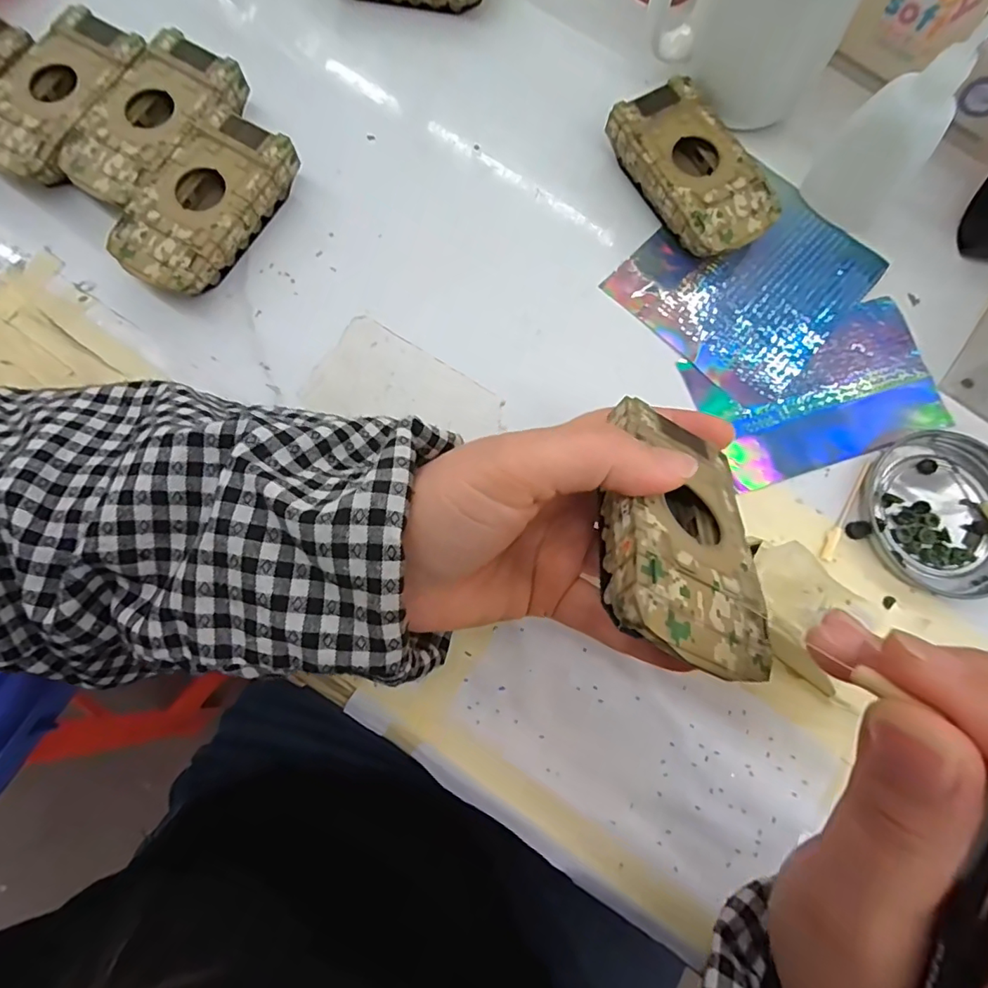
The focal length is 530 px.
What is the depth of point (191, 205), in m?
0.26
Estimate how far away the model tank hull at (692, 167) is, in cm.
28.2
